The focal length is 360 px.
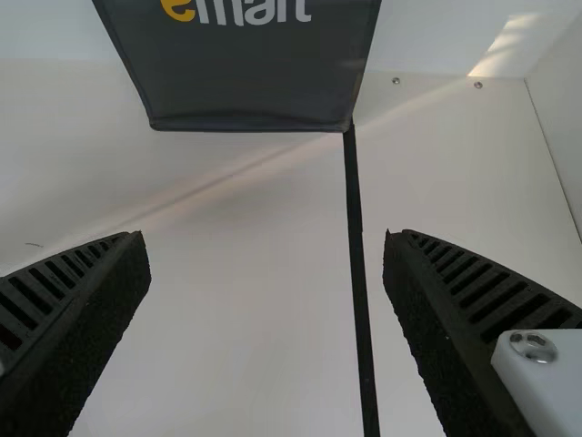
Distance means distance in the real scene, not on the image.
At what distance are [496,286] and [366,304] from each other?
36.1 centimetres

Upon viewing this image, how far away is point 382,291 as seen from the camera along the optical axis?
1.433 feet

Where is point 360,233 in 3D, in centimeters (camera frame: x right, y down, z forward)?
(9.0, 2.0, 46.8)

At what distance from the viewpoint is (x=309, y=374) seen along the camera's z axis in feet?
1.292

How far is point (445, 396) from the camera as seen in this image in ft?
0.245

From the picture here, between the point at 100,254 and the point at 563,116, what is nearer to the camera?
the point at 100,254

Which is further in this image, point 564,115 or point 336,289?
point 564,115

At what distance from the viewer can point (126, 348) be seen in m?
0.396

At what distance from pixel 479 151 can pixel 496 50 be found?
0.168 metres

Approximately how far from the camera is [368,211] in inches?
19.01

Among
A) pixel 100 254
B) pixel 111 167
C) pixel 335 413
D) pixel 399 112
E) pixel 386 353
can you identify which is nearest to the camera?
pixel 100 254

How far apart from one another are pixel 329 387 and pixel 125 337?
0.769 ft

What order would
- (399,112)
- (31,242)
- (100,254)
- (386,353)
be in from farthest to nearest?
1. (399,112)
2. (31,242)
3. (386,353)
4. (100,254)

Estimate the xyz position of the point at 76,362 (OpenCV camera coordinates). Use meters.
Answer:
(-0.045, 0.031, 0.075)

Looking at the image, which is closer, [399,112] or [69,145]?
[69,145]

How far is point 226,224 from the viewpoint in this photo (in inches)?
18.31

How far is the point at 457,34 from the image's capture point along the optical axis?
0.530m

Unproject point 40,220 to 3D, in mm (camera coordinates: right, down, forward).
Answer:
(-324, 3, 456)

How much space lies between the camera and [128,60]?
0.414m

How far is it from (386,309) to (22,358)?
40.6cm

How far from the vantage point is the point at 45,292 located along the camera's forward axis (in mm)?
79

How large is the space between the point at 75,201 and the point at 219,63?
262mm

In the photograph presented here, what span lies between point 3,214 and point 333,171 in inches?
17.29
